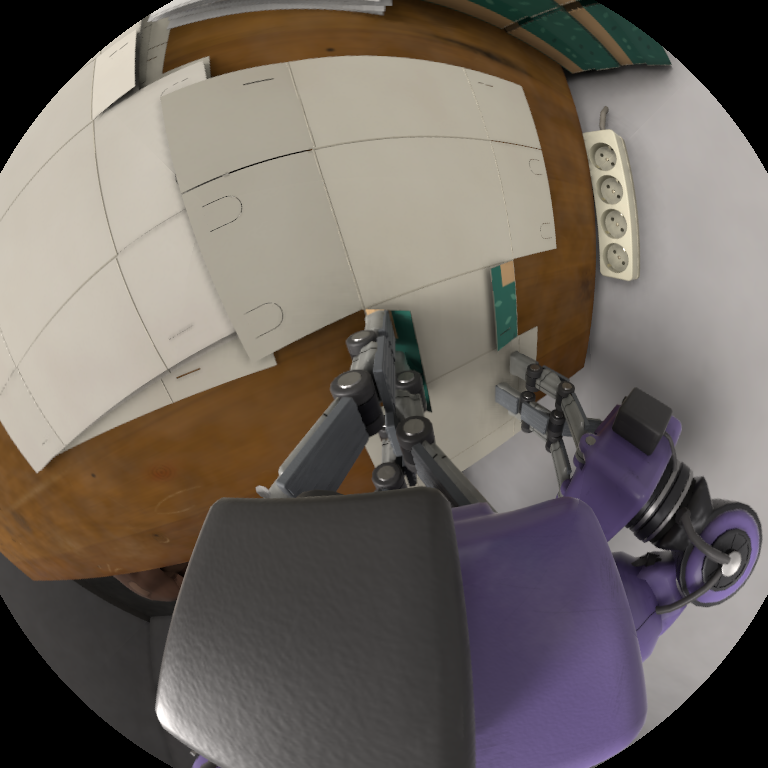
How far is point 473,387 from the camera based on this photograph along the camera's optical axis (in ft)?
0.754

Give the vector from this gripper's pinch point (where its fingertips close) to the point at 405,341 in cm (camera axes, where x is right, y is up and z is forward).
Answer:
(0.6, 2.1, -0.2)

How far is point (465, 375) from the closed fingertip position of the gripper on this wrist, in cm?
9.1

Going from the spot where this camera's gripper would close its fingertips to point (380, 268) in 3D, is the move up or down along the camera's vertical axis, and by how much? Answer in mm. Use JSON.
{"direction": "up", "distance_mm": 67}

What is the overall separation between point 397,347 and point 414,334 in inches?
0.75

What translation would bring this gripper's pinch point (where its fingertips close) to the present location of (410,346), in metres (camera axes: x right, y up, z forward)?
(0.009, 0.018, -0.002)

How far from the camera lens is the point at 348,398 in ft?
0.271

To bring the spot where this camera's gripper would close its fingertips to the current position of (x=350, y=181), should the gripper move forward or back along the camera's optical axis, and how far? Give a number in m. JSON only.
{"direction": "back", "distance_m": 0.036}

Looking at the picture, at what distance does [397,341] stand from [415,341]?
1.4cm

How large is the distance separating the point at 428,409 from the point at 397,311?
0.231 ft

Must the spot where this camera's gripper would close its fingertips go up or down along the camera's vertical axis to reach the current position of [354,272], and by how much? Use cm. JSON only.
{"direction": "up", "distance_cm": 6.2}

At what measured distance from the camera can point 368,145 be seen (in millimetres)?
110

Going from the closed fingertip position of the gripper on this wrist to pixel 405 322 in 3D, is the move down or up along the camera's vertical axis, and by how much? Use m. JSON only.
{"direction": "up", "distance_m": 0.031}

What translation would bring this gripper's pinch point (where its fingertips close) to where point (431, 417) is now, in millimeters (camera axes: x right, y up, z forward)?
(35, -32, 70)

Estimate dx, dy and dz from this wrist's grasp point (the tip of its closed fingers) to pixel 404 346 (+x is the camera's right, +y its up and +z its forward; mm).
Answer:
(6, 19, 1)

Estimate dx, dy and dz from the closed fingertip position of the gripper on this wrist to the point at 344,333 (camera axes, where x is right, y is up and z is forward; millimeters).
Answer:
(-31, 28, 7)

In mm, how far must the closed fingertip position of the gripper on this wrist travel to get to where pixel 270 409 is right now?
83

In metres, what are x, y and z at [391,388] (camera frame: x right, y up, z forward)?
(0.003, -0.002, 0.101)

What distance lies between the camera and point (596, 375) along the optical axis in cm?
35.2

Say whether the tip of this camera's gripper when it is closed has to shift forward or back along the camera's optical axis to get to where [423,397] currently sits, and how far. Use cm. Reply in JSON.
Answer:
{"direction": "back", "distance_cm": 1.9}
